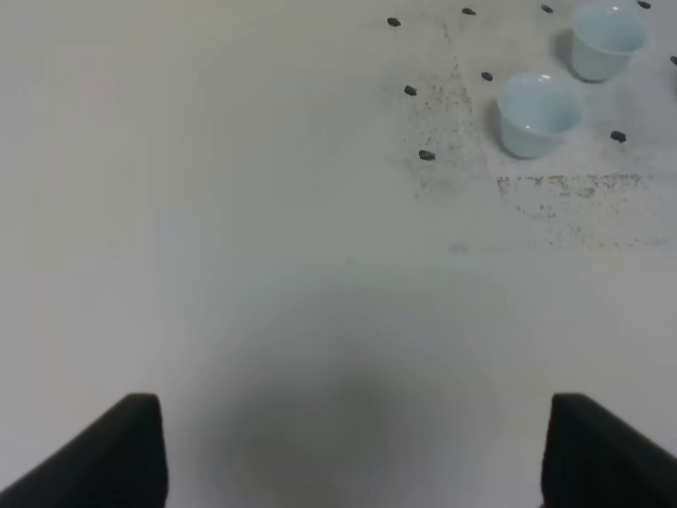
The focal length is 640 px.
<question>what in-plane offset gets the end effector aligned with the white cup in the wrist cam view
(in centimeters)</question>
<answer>right 19 cm / up 4 cm</answer>
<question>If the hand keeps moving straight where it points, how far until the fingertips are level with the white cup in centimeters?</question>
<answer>around 39 cm</answer>
